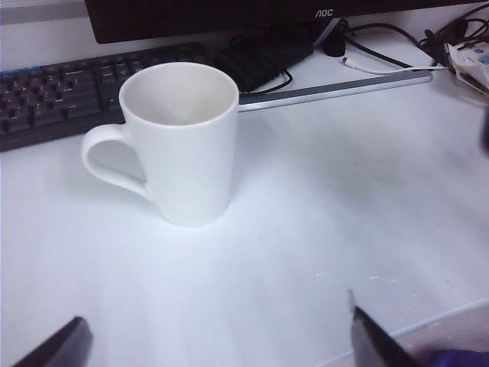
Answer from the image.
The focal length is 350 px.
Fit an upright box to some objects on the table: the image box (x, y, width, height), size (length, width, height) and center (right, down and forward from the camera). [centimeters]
1. white mug: [82, 63, 156, 163]; [11.1, 7.9, 12.3]; [-6.2, -2.6, 30.2] cm

